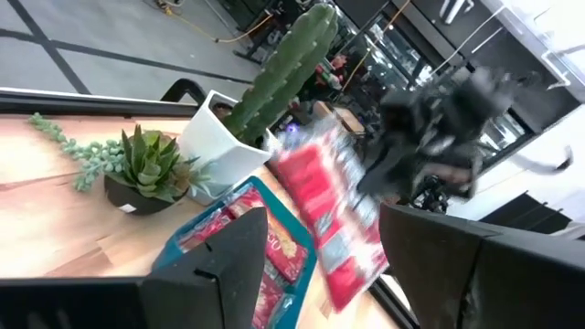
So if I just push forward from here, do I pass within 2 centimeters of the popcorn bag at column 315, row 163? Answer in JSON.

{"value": false}

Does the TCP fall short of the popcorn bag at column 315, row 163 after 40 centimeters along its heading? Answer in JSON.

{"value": false}

